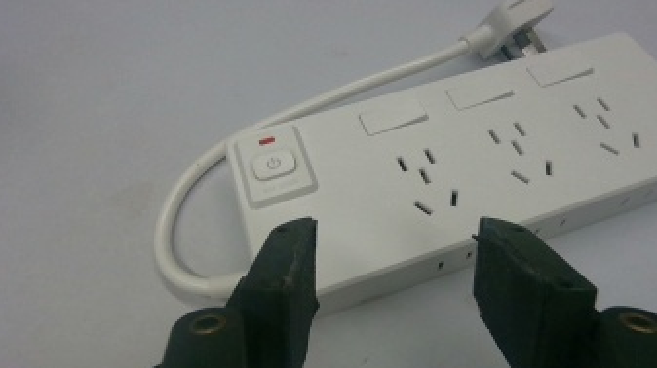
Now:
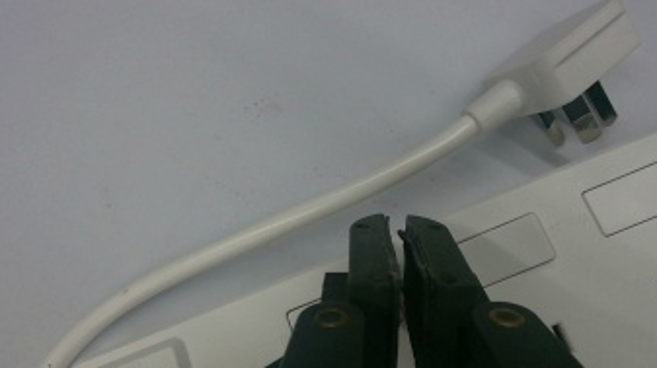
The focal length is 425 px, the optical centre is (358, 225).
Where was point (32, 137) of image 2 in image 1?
[189, 62]
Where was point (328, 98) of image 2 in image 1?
[377, 50]
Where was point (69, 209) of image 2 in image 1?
[210, 96]
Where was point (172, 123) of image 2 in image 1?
[280, 58]
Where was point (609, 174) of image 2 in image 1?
[542, 62]
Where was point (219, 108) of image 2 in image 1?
[310, 52]
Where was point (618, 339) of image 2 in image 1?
[552, 129]
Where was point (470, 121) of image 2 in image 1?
[464, 42]
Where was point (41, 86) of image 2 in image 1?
[198, 39]
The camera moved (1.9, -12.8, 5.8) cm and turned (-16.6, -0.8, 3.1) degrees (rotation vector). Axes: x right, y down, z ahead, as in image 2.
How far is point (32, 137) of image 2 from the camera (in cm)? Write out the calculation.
Match in image 1: (189, 62)
Lens distortion: small
Corrected for the turn = (189, 62) rotated by (16.6, 0.8, -3.1) degrees = (154, -89)
Parallax in y = -89 - 137 = -226 px
Pixels from centre = -89 - 225 = -314 px
Depth = (focal length × move down - pixels from centre × move ahead) / parallax = (425 × (-12.8) - (-314) × 5.8) / (-226) = (-5440 - (-1821.2)) / (-226) = -3618.8 / (-226) = 16.0 cm
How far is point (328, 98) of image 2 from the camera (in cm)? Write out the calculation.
Match in image 1: (377, 50)
Lens distortion: small
Corrected for the turn = (377, 50) rotated by (16.6, 0.8, -3.1) degrees = (372, -120)
Parallax in y = -120 - 98 = -218 px
Pixels from centre = -120 - 225 = -345 px
Depth = (focal length × move down - pixels from centre × move ahead) / parallax = (425 × (-12.8) - (-345) × 5.8) / (-218) = (-5440 - (-2001)) / (-218) = -3439 / (-218) = 15.8 cm
